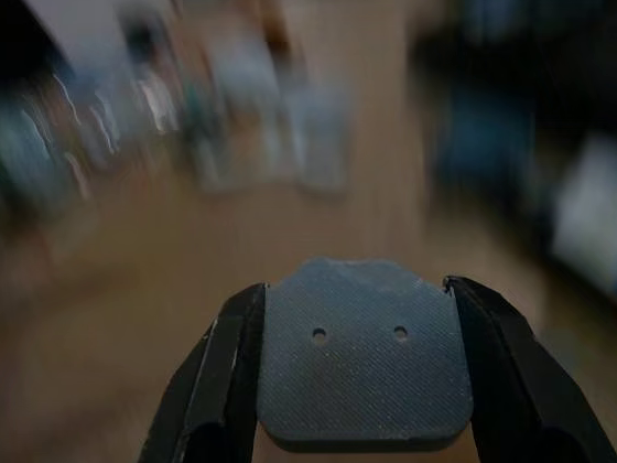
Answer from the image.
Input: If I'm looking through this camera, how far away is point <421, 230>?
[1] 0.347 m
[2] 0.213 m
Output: 2
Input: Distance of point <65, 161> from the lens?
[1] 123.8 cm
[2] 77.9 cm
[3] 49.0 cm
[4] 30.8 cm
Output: 4
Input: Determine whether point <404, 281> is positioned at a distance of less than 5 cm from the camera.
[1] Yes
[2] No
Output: 2
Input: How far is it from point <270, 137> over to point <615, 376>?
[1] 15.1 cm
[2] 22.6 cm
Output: 2
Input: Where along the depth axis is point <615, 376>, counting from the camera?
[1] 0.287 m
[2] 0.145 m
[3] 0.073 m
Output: 2
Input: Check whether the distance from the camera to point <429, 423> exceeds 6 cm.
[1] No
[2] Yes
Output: 2
